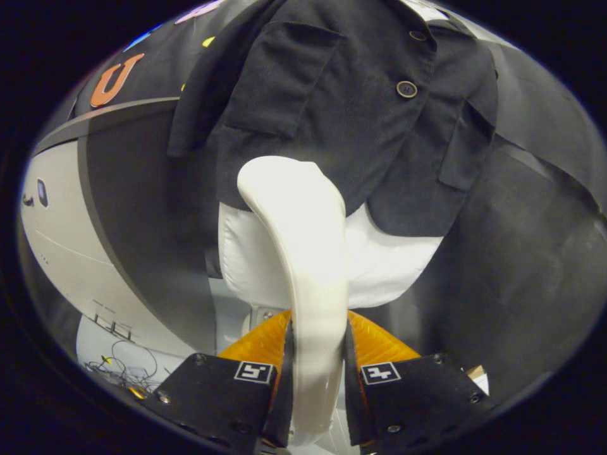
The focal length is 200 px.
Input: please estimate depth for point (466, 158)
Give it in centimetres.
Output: 18.6
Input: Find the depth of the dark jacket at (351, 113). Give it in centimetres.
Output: 15.1
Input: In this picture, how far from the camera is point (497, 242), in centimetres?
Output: 32.9
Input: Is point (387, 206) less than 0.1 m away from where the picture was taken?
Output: no
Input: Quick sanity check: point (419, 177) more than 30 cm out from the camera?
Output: no
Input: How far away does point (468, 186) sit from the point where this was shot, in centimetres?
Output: 21.0
